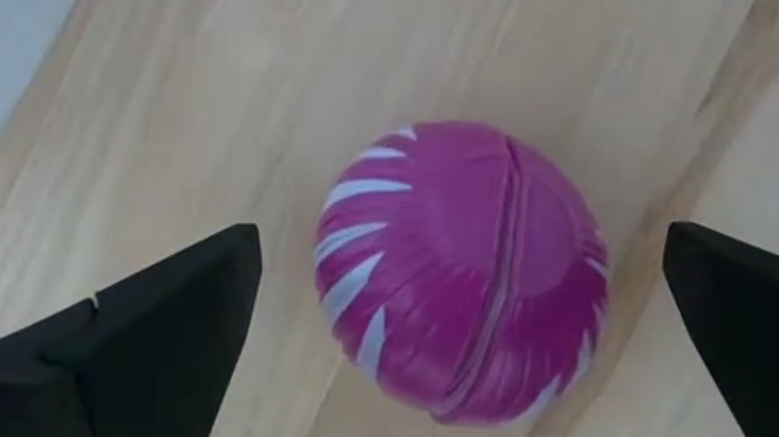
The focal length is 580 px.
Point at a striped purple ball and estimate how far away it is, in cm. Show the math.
Pixel: (462, 275)
Edges: (353, 163), (571, 380)
Size in the image = sqrt((571 - 353)**2 + (380 - 163)**2) = 308 px
Real size ~ 5.4 cm
Depth = focal length * real size / size in the image = 580 * 5.4 / 308 = 10.2 cm
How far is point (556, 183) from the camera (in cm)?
10.3
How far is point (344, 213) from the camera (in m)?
0.104
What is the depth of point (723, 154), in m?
0.128
